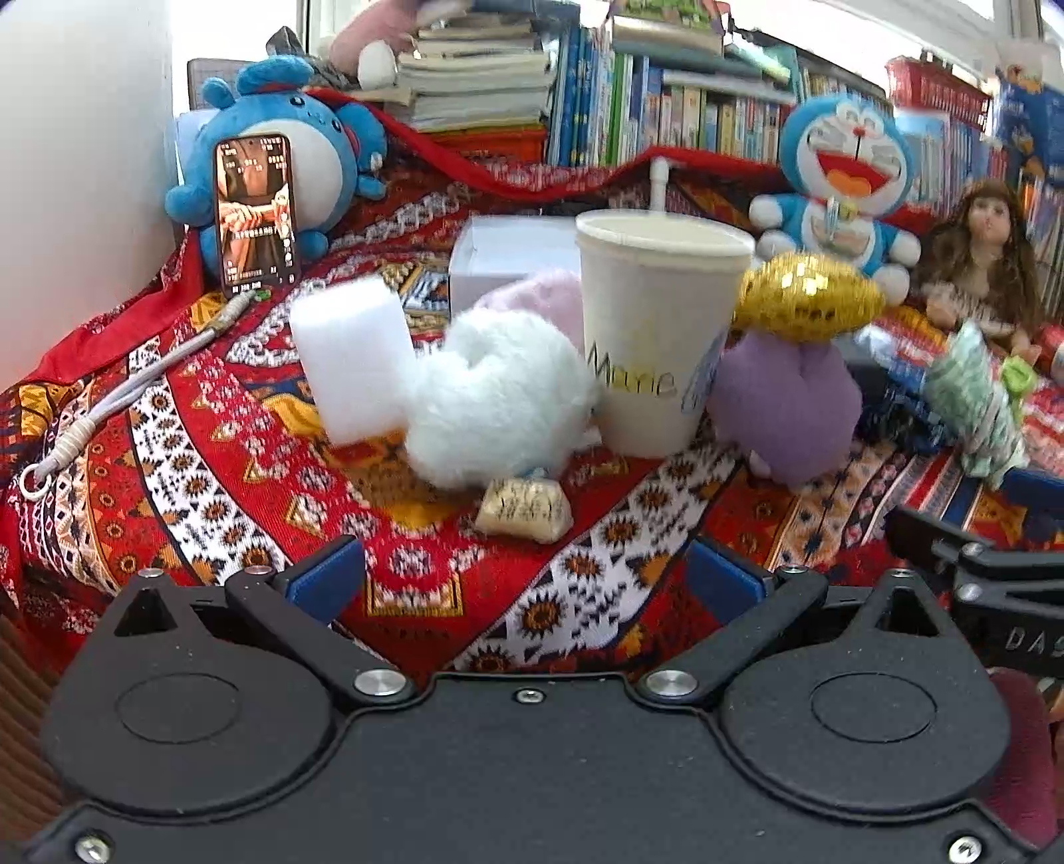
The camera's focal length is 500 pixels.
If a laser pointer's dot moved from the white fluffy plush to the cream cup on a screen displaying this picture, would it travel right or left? right
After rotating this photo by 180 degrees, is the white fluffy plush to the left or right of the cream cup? right
